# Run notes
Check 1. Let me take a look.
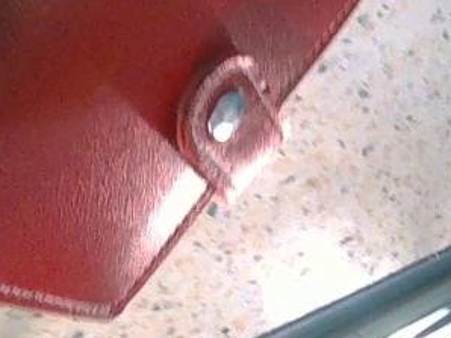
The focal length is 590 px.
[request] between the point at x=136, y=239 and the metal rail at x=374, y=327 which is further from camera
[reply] The metal rail at x=374, y=327.
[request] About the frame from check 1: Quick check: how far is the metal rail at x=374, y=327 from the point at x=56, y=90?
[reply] 230 millimetres.
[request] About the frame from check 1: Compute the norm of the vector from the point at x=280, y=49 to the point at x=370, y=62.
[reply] 65 millimetres.
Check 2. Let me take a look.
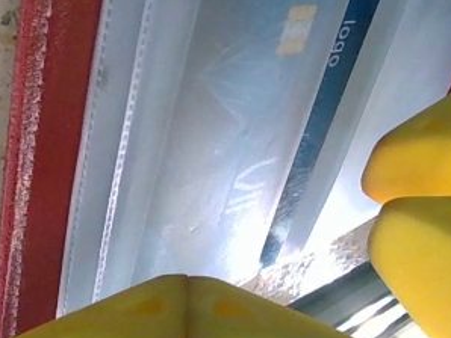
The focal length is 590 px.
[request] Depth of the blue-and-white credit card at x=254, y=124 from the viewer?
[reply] 129 millimetres.
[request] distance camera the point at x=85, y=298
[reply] 127 millimetres.
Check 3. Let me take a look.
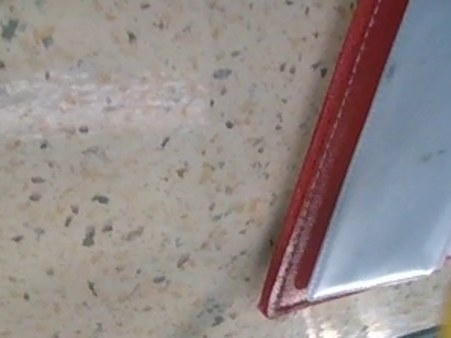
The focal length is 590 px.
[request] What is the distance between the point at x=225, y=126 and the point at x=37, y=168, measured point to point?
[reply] 44 millimetres.
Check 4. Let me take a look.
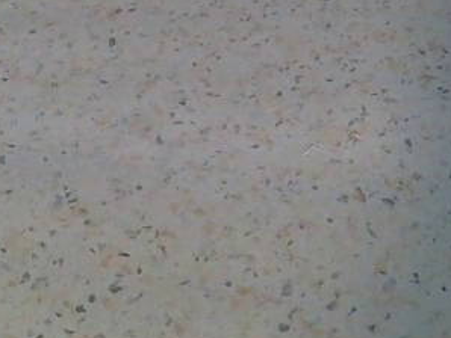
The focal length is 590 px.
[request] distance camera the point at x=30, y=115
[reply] 229 millimetres.
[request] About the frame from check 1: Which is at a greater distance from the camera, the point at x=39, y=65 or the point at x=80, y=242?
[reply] The point at x=80, y=242.
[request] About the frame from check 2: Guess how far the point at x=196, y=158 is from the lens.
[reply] 123 millimetres.
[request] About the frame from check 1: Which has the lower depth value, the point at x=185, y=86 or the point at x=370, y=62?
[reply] The point at x=185, y=86.
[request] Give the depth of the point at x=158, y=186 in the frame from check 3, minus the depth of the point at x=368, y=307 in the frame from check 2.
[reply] -173 millimetres.
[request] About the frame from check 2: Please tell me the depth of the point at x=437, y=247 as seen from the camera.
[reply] 111 millimetres.
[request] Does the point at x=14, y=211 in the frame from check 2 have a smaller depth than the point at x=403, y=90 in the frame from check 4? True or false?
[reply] True.
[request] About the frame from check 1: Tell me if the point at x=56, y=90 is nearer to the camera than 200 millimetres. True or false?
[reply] True.
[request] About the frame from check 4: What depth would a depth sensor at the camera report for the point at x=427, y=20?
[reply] 247 millimetres.
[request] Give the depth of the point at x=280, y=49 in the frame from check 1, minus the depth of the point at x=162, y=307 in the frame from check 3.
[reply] -43 millimetres.
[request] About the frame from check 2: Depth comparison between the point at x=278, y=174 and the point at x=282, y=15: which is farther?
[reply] The point at x=278, y=174.
